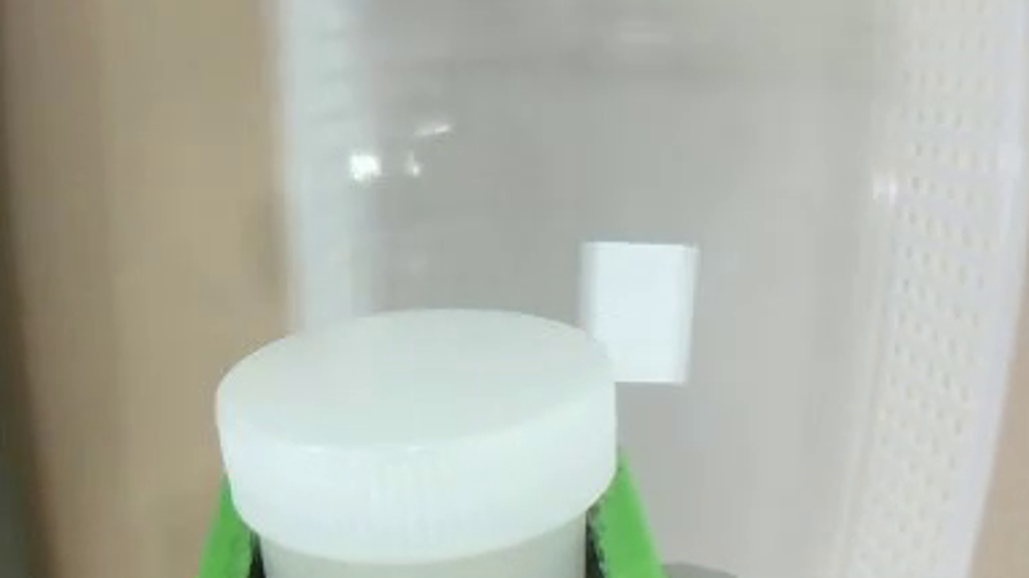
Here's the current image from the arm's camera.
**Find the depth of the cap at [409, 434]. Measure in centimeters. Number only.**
11.5

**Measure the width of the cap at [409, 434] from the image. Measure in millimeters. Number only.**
52

